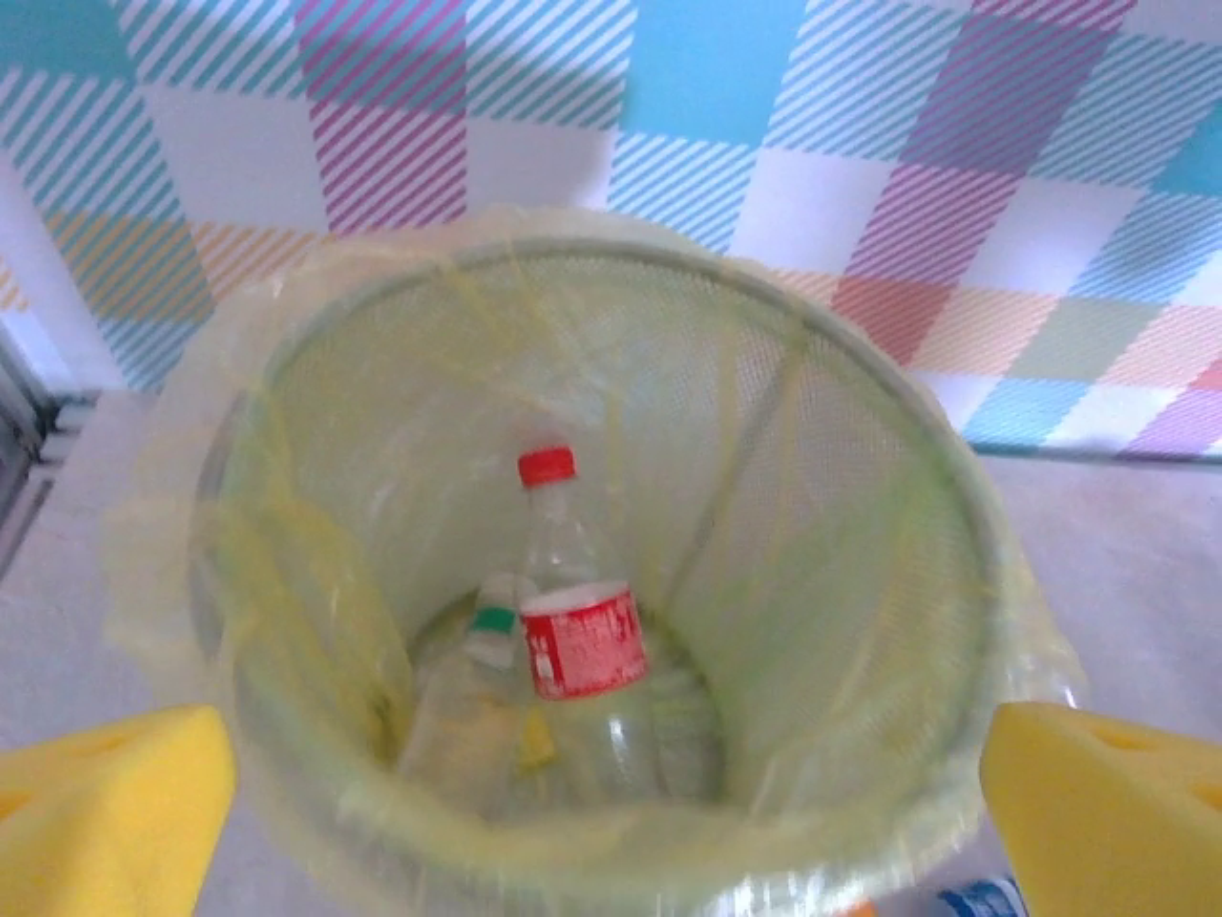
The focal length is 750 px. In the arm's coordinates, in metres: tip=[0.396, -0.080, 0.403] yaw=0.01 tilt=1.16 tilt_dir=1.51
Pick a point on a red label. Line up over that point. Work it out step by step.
Red label: at (587, 650)
Spot straight below the gripper: (537, 900)
Gap right in the picture ≈ 0.031 m
Gap up in the picture ≈ 0.138 m
Picture right, in the arm's axes = (cos(yaw), sin(yaw)) = (cos(0.01), sin(0.01)) = (1.000, 0.010)
Picture up, in the arm's axes = (-sin(yaw), cos(yaw)) = (-0.010, 1.000)
Move = gap right · picture right + gap up · picture up = 0.031 · (1.000, 0.010) + 0.138 · (-0.010, 1.000) = (0.030, 0.138) m
Goal = tip + move = (0.396, -0.080) + (0.030, 0.138) = (0.426, 0.058) m
Length of the move = √(0.030² + 0.138²) = 0.141 m
Lined up to begin with (within 0.02 m)? 0.141 ≥ 0.02, so no
